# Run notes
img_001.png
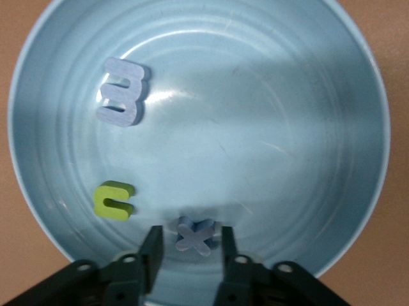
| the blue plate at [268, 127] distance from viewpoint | 14 centimeters |
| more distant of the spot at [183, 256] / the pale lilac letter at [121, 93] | the spot at [183, 256] |
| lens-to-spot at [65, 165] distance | 16 centimeters |
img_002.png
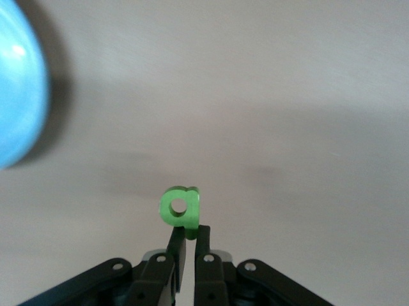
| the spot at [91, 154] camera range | 26 centimeters |
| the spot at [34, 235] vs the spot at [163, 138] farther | the spot at [34, 235] |
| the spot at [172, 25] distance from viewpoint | 22 centimeters |
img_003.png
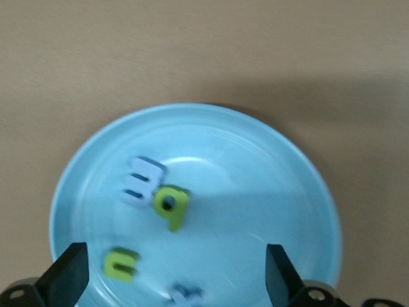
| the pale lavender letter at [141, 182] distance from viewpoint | 22 centimeters |
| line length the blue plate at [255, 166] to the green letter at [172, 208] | 7 centimeters |
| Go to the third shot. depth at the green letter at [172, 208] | 22 centimeters |
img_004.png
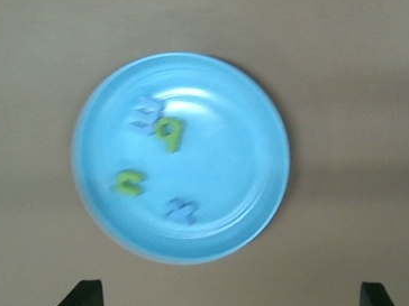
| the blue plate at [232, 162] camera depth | 42 centimeters |
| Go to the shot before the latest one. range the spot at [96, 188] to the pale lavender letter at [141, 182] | 4 centimeters |
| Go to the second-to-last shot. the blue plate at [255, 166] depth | 21 centimeters |
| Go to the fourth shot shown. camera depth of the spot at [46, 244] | 48 centimeters |
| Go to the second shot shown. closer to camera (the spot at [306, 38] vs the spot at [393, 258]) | the spot at [306, 38] |
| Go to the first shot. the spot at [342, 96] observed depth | 13 centimeters |
